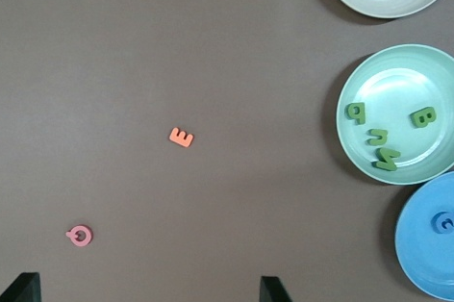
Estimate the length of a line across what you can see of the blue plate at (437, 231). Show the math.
True size ≈ 17.9 cm
Edges: (437, 178), (437, 297)
Apparent size = 297 - 178 = 119 px
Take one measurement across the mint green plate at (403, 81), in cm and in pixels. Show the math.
True size ≈ 19.7 cm
Edges: (407, 44), (407, 184)
Apparent size = 184 - 44 = 140 px
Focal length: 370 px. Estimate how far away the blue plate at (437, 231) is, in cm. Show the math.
Distance = focal length × true size / apparent size = 370 × 17.9 / 119 = 55.7 cm
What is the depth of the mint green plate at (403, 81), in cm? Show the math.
Distance = focal length × true size / apparent size = 370 × 19.7 / 140 = 52.1 cm
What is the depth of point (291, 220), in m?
0.566
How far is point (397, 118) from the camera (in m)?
0.543
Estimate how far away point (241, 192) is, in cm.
56.4
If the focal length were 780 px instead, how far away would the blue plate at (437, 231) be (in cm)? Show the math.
Distance = focal length × true size / apparent size = 780 × 17.9 / 119 = 117.3 cm
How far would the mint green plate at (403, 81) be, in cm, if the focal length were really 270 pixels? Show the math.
Distance = focal length × true size / apparent size = 270 × 19.7 / 140 = 38.0 cm
